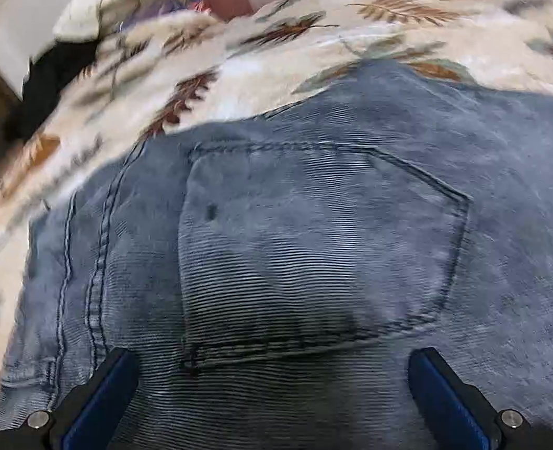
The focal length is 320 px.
The distance from the camera to pixel [418, 390] is 8.7 centimetres.
A straight line from pixel [70, 34] to pixel [473, 91] would be 81.5 centimetres long.
The distance between the lens and pixel [311, 168] is 15.5 centimetres.
The distance of pixel [83, 310] from pixel [311, 168] is about 12.9 centimetres.
The real-world distance between pixel [244, 332] and pixel [403, 390] is approximately 5.9 centimetres.
Seen from the camera, pixel [473, 91] lies at a depth of 18.2 centimetres.
The camera depth at pixel [244, 332] is 10.8 centimetres.
